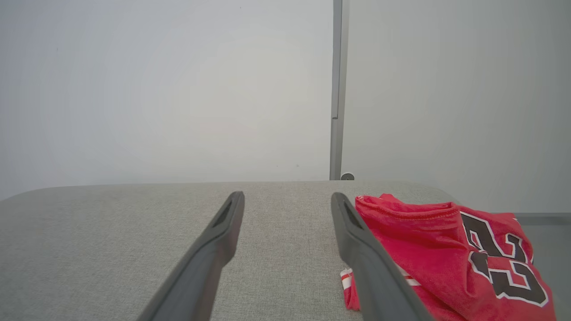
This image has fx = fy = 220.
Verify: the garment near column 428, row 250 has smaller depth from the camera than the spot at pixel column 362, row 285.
No
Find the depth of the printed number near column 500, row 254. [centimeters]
Looks like 22 cm.
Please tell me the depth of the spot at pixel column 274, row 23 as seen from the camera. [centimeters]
Somewhere near 54 cm.
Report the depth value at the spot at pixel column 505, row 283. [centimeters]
Around 19 cm.
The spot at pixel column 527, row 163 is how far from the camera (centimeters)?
Roughly 66 cm from the viewpoint.
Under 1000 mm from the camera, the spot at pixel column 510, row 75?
Yes
